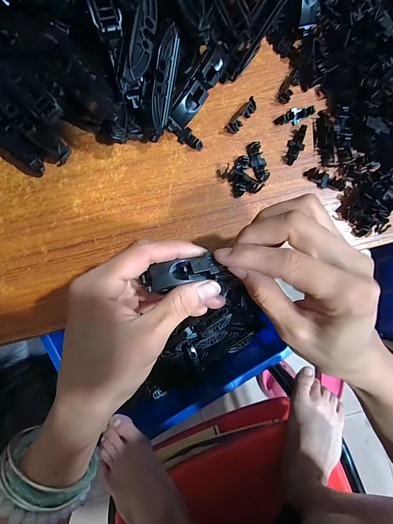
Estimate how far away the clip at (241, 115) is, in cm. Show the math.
Edge pixels: (255, 100), (227, 133)
Real size ≈ 3.7 cm
Apparent size = √((255 - 227)² + (133 - 100)²) = 43 px
Focal length ≈ 290 px
Distance from the camera = focal length × real size / apparent size = 290 × 3.7 / 43 = 25.0 cm
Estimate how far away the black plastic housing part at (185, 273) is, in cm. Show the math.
Edge pixels: (140, 283), (219, 265)
Real size ≈ 4.9 cm
Apparent size = √((219 - 140)² + (283 - 265)²) = 81 px
Distance from the camera = focal length × real size / apparent size = 290 × 4.9 / 81 = 17.5 cm
